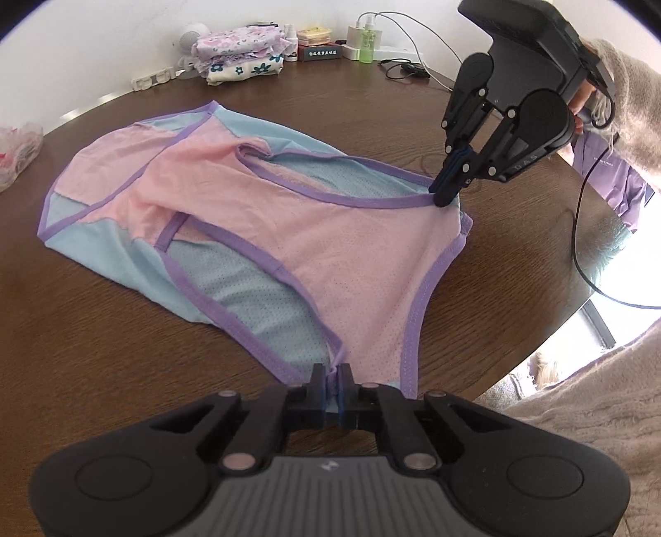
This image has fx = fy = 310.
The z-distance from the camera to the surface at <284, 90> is 42.2 centimeters.
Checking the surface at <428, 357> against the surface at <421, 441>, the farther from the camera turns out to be the surface at <428, 357>.
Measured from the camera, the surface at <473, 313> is 21.3 centimeters away.
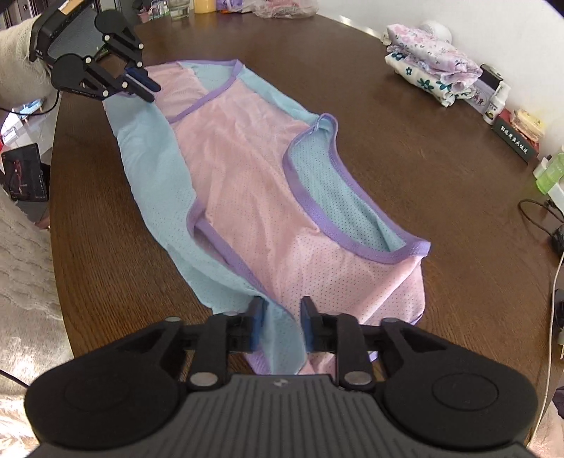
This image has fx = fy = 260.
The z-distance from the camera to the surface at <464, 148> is 30.7 centimeters.
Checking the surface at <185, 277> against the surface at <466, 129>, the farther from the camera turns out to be the surface at <466, 129>.
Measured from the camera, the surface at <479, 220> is 24.2 centimeters away.
